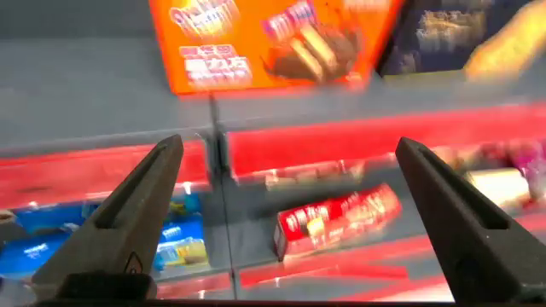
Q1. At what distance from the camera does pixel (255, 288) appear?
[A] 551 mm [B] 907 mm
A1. [A]

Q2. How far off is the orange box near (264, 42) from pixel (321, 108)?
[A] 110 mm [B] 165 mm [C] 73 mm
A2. [C]

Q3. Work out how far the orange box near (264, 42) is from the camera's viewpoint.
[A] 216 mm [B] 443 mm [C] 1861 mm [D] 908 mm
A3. [A]

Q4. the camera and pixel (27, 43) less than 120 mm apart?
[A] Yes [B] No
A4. [B]

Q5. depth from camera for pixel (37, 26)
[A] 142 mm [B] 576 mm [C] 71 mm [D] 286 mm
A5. [D]

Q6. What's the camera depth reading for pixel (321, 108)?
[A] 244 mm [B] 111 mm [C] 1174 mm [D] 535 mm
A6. [A]

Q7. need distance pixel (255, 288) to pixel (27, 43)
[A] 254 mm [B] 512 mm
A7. [B]

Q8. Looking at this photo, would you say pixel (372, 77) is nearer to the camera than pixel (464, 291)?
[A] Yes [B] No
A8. [B]

